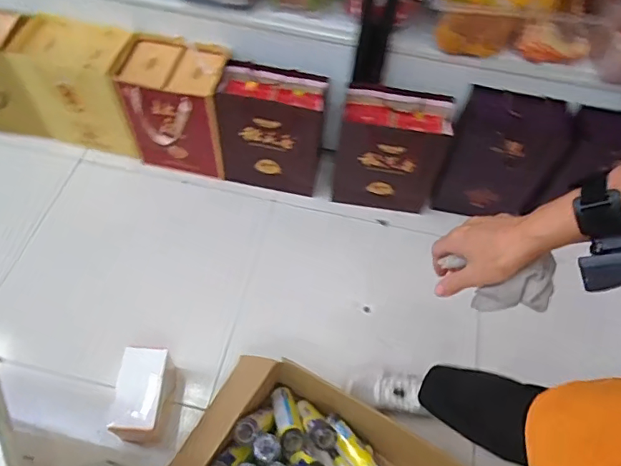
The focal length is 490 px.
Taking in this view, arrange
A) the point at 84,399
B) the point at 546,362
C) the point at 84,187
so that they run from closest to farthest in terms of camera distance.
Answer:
the point at 84,399, the point at 546,362, the point at 84,187

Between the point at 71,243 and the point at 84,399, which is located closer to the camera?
the point at 84,399

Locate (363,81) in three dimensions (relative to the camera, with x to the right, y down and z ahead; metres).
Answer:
(0.133, -0.377, 1.218)

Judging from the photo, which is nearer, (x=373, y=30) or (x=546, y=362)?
(x=373, y=30)

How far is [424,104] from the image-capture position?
123.3cm

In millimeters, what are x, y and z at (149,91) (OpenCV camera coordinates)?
(-392, -345, 1191)

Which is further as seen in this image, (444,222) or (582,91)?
(444,222)

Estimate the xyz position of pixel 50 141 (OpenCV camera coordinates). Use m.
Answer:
(-0.785, -0.278, 1.474)

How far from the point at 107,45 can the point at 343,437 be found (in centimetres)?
115.3

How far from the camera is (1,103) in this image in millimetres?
1407

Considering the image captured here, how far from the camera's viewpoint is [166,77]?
1209 mm

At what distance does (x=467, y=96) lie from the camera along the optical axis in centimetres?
120.8

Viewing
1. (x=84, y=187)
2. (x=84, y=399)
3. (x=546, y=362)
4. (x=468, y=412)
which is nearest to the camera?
(x=468, y=412)

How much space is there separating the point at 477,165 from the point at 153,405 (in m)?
0.93

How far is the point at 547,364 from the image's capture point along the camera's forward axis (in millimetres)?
1312

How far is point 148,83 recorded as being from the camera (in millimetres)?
1183

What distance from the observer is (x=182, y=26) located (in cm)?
126.5

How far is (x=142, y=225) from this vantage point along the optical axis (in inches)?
59.47

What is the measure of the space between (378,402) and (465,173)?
61.2cm

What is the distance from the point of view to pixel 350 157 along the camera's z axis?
126.9cm

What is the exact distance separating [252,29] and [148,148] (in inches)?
17.61

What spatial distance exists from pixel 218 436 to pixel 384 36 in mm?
954

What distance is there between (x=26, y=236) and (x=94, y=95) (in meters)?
0.48
